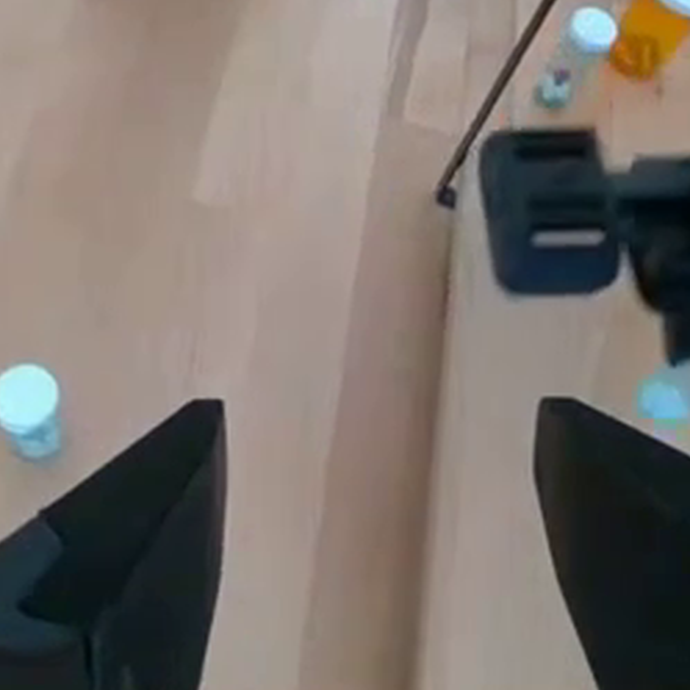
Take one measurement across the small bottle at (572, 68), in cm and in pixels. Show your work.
Real span ≈ 6.5 cm
Edges: (554, 105), (603, 8)
Span in the image = √((603 − 554)² + (105 − 8)²) = 109 px
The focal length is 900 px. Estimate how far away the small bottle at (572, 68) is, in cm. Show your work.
Depth = focal length × real span / span in the image = 900 × 6.5 / 109 = 53.7 cm
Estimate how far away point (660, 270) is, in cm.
25.6
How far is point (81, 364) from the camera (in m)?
0.43
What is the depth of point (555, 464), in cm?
9.9
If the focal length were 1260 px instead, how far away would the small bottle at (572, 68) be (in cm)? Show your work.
Depth = focal length × real span / span in the image = 1260 × 6.5 / 109 = 75.1 cm
